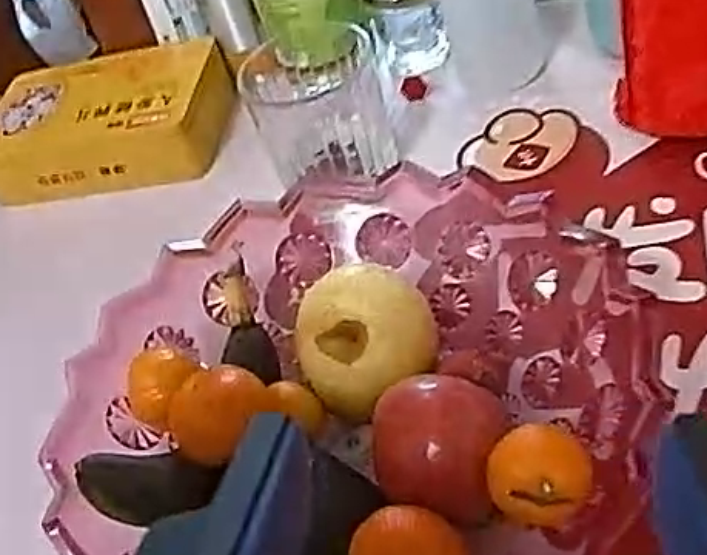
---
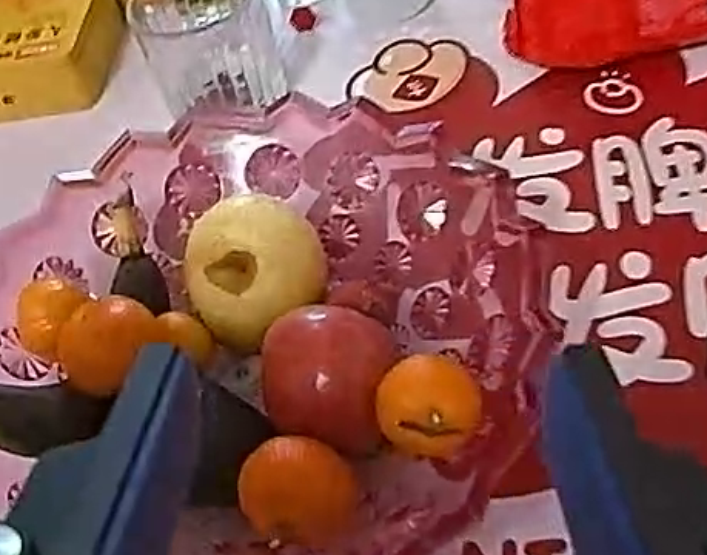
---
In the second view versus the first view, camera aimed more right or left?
right
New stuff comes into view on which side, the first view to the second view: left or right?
right
